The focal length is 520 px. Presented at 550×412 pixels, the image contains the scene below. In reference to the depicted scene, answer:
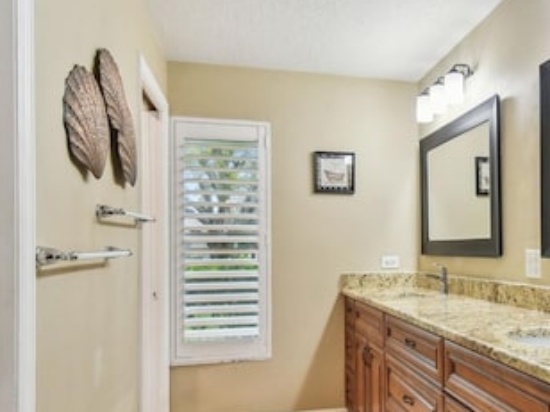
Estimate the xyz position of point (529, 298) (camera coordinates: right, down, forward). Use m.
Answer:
(1.14, 0.42, 2.12)

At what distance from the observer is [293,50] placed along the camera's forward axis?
3.32 metres

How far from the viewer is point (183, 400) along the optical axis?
351 cm

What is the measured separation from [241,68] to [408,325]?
2225 millimetres

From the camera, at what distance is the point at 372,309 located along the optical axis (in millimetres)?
2871

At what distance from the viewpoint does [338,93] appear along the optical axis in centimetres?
370

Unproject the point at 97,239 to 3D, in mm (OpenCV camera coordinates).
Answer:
(-597, 124, 1967)

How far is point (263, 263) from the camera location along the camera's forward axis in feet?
11.8

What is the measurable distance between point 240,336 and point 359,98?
6.09 ft

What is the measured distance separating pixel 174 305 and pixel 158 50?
5.19 ft

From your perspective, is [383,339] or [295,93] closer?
[383,339]

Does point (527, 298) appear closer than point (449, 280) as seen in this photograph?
Yes

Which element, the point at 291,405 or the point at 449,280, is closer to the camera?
the point at 449,280

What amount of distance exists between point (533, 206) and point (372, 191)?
5.16 ft

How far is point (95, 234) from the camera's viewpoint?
76.6 inches

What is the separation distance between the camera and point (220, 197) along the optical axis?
3589mm

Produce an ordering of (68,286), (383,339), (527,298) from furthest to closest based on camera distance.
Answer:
(383,339) → (527,298) → (68,286)

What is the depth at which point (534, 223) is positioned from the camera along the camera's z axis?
2.15m

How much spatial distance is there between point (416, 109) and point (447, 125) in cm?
48

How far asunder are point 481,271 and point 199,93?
218cm

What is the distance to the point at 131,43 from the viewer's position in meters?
2.53

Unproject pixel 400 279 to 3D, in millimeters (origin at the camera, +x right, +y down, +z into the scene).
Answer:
(919, 532, 3614)

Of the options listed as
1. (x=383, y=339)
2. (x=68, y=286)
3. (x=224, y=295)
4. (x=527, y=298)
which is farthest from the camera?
(x=224, y=295)
